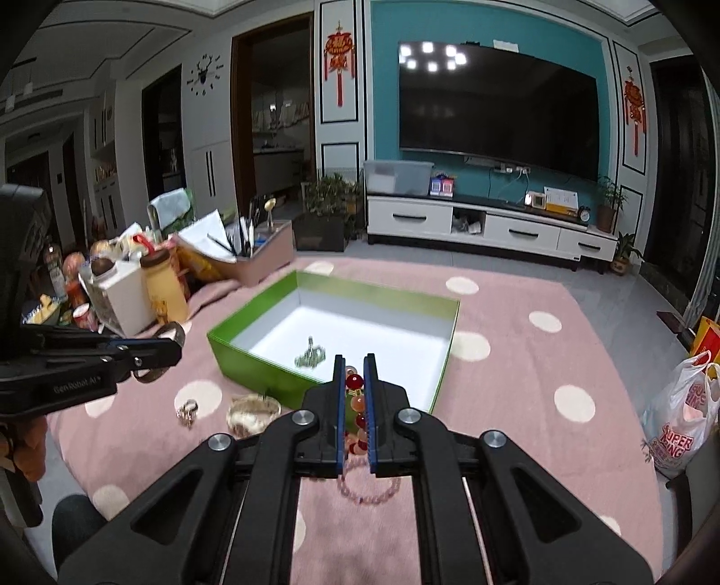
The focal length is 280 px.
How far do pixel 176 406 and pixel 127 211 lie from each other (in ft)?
12.421

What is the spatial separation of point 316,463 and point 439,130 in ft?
7.191

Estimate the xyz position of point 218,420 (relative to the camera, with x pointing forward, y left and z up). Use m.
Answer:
(0.278, 0.164, -0.153)

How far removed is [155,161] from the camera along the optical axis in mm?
2817

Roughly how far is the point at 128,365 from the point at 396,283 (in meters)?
0.513

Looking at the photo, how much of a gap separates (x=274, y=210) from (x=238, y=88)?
5.420ft

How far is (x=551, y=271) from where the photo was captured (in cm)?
166.9

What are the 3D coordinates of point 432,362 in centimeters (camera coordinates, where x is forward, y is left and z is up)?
(36.5, -10.6, -9.7)

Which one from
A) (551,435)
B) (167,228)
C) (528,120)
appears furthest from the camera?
(528,120)

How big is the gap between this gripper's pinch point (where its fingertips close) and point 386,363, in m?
0.249

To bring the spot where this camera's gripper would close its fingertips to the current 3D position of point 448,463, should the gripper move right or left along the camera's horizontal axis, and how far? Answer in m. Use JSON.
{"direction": "right", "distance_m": 0.023}

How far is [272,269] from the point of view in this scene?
0.628m

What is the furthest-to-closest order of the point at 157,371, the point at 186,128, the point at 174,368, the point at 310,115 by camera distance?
the point at 186,128, the point at 310,115, the point at 174,368, the point at 157,371

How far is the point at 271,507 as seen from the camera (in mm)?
45

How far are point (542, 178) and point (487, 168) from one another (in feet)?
1.577

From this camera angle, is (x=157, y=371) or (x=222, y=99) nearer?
(x=157, y=371)

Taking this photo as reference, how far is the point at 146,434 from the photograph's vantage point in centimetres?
23.7

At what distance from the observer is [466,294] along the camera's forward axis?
0.528 m

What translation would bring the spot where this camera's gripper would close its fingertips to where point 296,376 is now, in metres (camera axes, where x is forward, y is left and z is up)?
(0.127, 0.059, -0.046)

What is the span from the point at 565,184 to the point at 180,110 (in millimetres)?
3926

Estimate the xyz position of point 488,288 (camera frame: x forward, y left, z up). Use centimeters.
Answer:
(55.0, -28.5, 0.7)

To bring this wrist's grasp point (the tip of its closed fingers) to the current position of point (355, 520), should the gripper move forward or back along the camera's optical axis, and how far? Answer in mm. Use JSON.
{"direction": "forward", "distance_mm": 54}

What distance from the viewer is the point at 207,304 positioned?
19.94 inches

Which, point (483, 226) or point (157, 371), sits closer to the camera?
point (157, 371)

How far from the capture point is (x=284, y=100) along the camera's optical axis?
3413mm

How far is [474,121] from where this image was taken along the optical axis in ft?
5.355

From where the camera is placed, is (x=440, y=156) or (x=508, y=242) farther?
(x=440, y=156)
